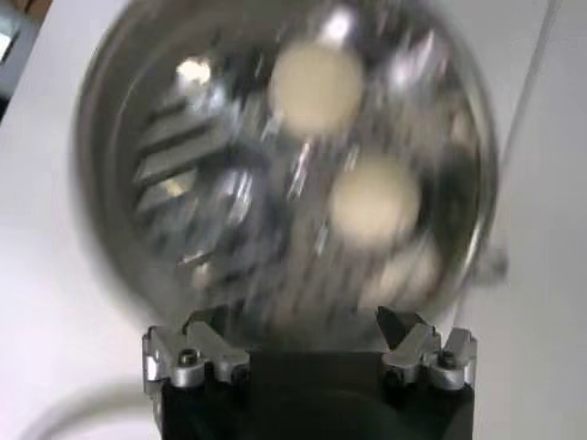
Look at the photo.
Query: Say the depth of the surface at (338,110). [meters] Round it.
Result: 0.32 meters
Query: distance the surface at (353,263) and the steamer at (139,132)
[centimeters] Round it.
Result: 21 centimeters
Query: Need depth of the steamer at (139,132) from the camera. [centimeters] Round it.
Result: 30 centimeters
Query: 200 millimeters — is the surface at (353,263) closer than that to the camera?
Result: nope
